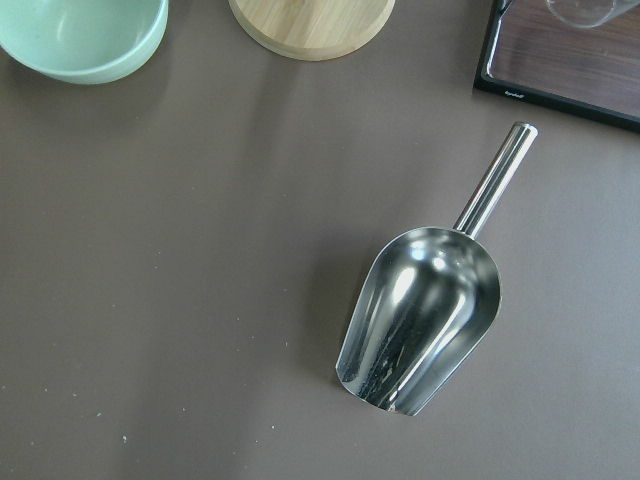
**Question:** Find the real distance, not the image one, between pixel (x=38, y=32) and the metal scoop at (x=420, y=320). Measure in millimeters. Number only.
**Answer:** 377

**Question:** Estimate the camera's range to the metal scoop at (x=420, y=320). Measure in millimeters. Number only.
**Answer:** 346

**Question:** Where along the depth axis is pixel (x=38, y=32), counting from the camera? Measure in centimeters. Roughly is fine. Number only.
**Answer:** 37

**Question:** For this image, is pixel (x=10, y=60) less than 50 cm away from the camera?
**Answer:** Yes

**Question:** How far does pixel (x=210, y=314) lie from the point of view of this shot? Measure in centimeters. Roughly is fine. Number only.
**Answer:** 36

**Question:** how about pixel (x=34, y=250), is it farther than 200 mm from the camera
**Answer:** Yes

